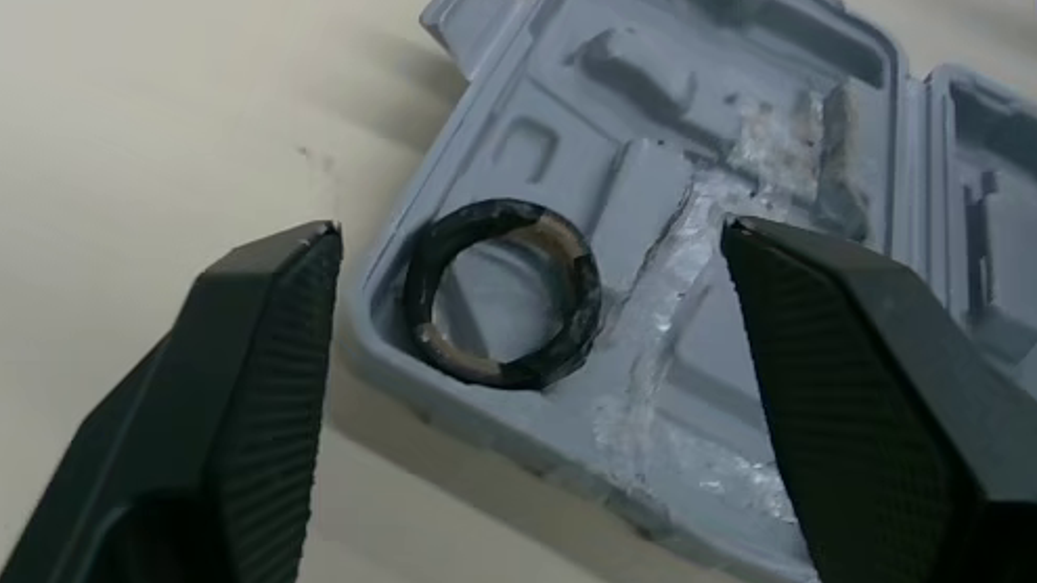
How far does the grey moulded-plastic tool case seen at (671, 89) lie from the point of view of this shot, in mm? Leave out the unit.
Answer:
240
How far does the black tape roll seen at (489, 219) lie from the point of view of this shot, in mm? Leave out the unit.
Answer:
189
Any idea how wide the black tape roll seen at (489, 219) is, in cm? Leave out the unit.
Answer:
4.2
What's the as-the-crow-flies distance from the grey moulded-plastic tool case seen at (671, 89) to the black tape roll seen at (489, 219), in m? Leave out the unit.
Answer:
0.083
